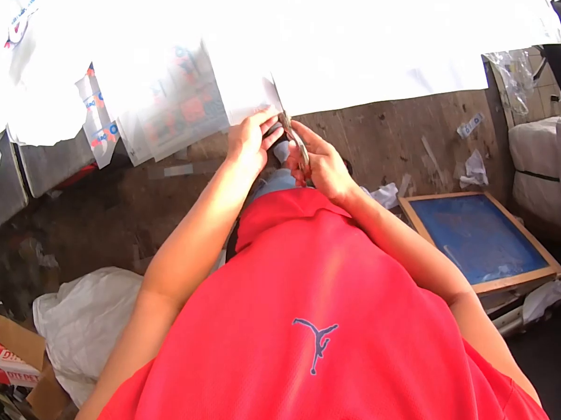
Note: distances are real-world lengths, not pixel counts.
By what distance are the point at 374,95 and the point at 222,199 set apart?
0.350 m

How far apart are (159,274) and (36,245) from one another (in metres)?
2.257

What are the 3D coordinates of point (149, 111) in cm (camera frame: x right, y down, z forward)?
(-30.0, -23.3, 59.9)

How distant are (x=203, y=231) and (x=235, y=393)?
254 mm

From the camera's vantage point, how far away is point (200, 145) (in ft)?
4.697

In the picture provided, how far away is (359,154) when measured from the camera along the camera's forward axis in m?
1.321

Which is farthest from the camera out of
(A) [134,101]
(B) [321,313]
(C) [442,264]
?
(A) [134,101]

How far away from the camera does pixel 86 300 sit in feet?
3.273

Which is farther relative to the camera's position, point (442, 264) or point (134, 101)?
point (134, 101)

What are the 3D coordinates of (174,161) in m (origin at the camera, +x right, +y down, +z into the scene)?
(-0.540, -0.255, 1.410)

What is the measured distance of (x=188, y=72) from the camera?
55.7 cm

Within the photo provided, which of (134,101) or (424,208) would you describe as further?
(424,208)

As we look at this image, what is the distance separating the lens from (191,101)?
1.925 ft

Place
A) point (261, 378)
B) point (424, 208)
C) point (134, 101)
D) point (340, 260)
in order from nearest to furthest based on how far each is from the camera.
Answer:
point (261, 378), point (340, 260), point (134, 101), point (424, 208)

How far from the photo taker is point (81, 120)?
555 mm

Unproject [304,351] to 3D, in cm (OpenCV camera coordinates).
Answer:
(2.0, 10.8, 20.4)

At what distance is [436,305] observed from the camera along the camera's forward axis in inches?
9.68

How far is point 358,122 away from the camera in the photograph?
1.277 meters

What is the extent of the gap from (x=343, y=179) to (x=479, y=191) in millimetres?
1265

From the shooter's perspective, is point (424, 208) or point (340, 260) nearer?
point (340, 260)

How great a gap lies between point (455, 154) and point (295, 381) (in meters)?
1.454

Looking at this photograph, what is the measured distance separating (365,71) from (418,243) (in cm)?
34.6

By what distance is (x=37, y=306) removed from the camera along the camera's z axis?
90.7cm
